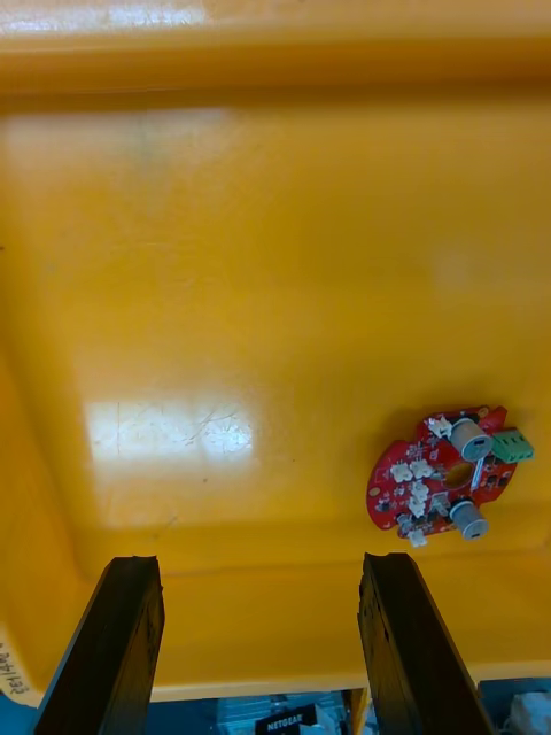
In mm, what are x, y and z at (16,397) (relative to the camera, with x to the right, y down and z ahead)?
(-119, 20, 215)

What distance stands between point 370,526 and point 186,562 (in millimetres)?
115

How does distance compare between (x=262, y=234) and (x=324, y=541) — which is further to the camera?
(x=324, y=541)

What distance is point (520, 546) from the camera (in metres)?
0.286

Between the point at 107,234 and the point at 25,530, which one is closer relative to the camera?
the point at 107,234

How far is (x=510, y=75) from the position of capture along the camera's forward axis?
0.153 meters

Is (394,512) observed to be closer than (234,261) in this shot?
No

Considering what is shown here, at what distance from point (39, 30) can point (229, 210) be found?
87mm

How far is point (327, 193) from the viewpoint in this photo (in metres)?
0.180

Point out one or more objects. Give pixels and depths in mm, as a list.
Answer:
- board (451, 470): 240 mm

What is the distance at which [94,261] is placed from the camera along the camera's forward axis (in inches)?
7.40

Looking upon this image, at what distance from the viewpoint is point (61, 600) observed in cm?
25.5

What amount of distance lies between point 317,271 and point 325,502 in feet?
0.449

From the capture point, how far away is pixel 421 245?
7.52 inches

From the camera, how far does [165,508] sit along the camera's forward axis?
0.255 metres

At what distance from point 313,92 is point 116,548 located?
25.9 centimetres

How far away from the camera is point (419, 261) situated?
0.194 metres

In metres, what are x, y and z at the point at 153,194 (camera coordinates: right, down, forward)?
(-0.044, -0.064, 0.177)
